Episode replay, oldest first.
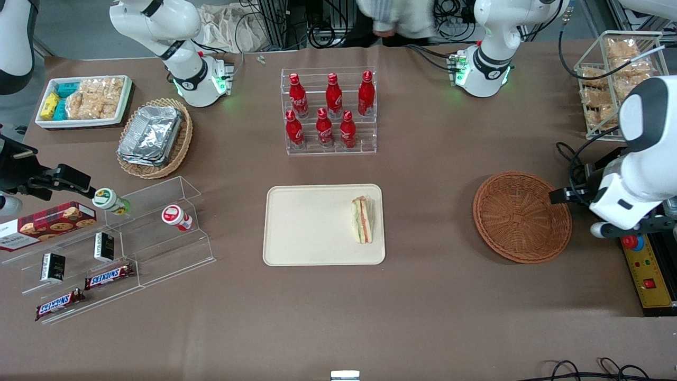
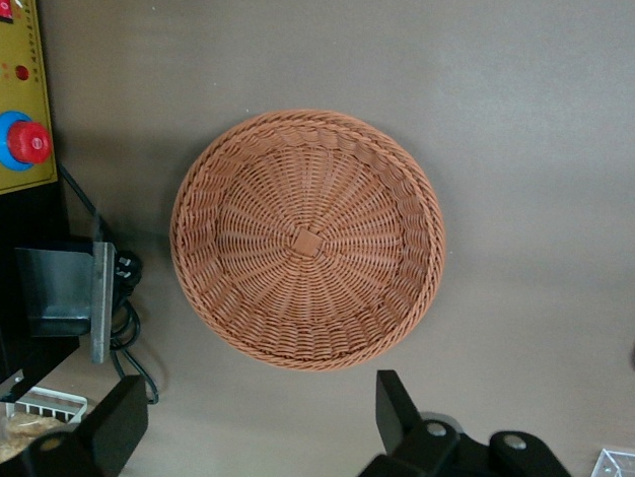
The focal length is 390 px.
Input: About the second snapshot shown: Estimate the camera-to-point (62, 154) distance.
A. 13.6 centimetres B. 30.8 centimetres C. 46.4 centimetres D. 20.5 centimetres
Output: C. 46.4 centimetres
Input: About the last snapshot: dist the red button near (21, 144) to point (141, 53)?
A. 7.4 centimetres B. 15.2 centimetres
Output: B. 15.2 centimetres
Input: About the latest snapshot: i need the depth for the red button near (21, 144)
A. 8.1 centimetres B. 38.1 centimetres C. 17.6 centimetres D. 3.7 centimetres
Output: B. 38.1 centimetres
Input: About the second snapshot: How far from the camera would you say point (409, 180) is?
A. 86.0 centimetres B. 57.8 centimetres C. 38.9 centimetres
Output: C. 38.9 centimetres
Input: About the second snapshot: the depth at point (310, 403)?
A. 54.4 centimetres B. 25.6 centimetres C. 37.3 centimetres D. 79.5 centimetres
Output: A. 54.4 centimetres
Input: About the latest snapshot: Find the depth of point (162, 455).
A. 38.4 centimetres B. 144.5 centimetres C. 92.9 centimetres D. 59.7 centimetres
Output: D. 59.7 centimetres
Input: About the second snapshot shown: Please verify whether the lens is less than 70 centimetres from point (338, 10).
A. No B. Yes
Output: B. Yes
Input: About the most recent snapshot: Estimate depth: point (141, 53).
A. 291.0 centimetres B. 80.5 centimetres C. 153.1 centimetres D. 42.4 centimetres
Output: D. 42.4 centimetres
